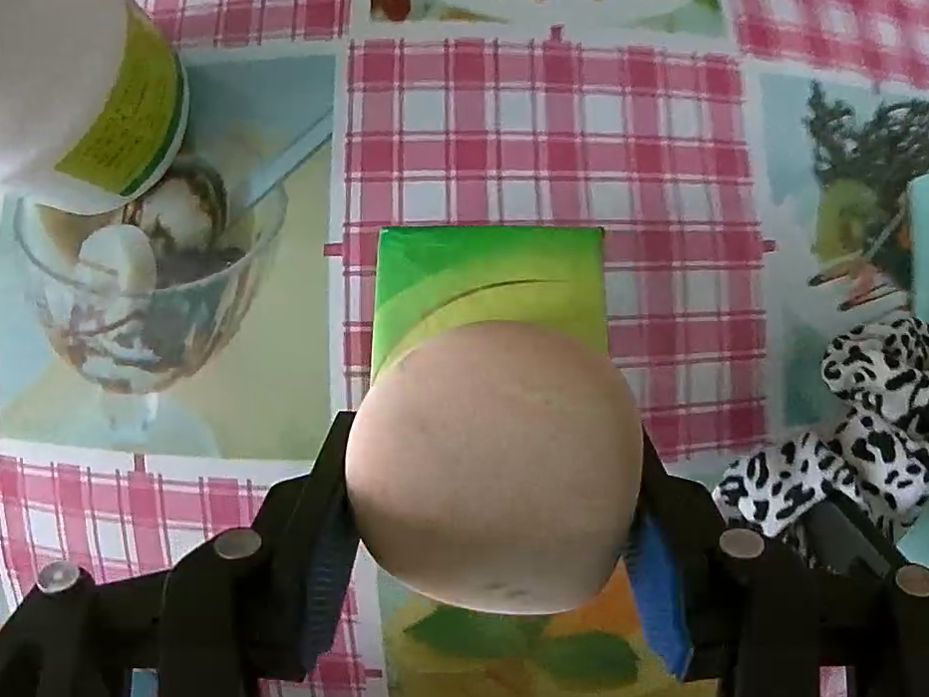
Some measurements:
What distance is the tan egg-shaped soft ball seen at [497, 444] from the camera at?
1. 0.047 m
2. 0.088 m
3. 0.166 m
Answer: 2. 0.088 m
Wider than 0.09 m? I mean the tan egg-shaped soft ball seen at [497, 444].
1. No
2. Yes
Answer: 1. No
